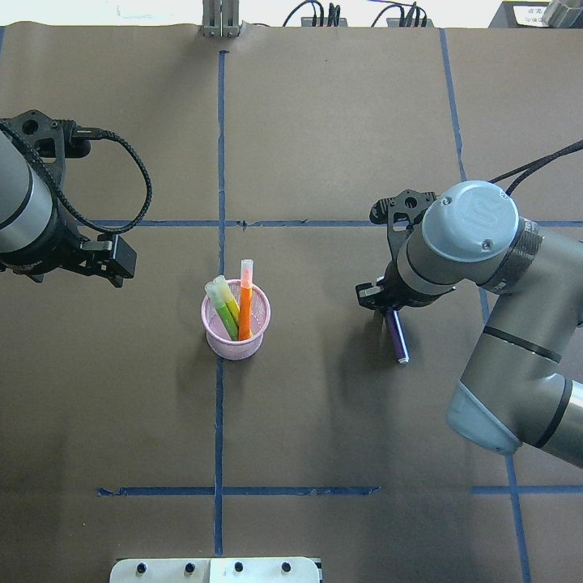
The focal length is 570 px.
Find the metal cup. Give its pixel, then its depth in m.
(559, 14), 1.075 m
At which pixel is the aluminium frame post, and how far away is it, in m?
(220, 18), 0.992 m
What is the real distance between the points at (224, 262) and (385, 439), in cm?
34.5
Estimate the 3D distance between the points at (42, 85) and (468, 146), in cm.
73.7
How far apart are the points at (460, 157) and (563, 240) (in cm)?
44.2
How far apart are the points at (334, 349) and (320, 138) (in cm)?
36.6
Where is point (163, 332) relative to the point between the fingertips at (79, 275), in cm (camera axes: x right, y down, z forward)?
6.8, 7.8, 19.9
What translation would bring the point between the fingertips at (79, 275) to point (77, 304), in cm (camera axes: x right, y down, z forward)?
-6.3, 3.7, 21.7
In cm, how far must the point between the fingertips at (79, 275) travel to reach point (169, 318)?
23.0
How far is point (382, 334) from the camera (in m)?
0.835
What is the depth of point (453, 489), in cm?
76.1
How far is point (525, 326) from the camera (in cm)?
53.6
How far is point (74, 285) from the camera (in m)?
0.860
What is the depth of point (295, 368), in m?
0.818
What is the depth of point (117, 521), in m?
0.741
